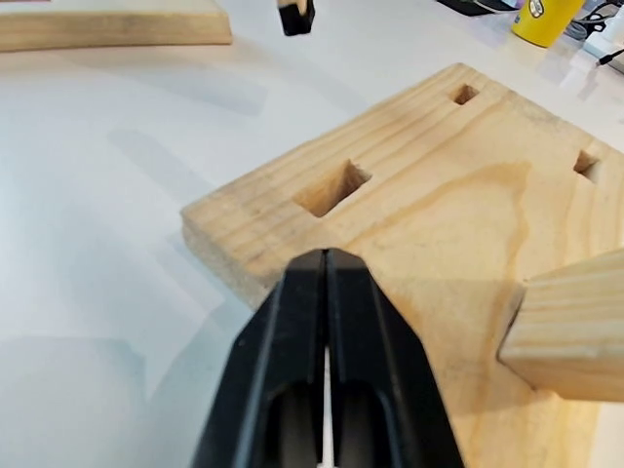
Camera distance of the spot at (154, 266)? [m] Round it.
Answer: 0.12
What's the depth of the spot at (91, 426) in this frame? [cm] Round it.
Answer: 9
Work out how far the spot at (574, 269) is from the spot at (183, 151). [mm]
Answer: 186
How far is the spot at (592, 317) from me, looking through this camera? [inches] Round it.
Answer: 3
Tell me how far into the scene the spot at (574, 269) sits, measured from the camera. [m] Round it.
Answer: 0.10
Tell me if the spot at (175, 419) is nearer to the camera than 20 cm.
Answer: Yes
